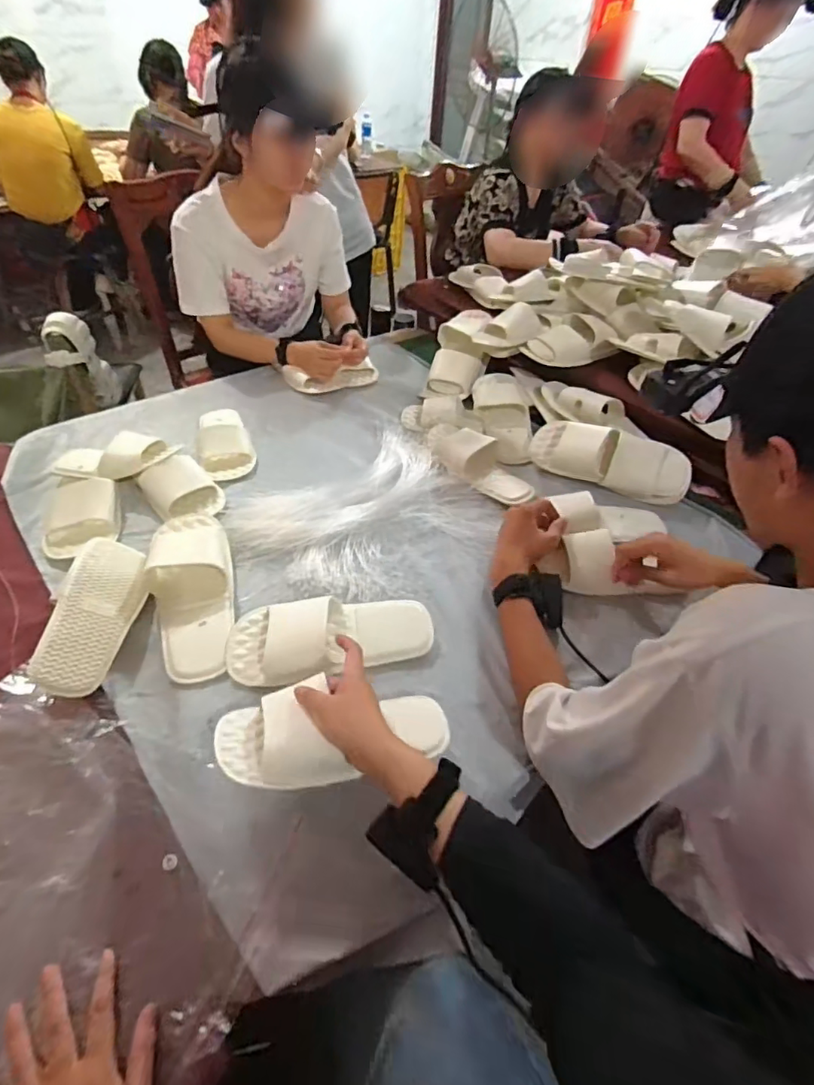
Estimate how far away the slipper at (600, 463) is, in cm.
91.1
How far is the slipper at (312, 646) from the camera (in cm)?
66.2
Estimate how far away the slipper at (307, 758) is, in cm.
54.1
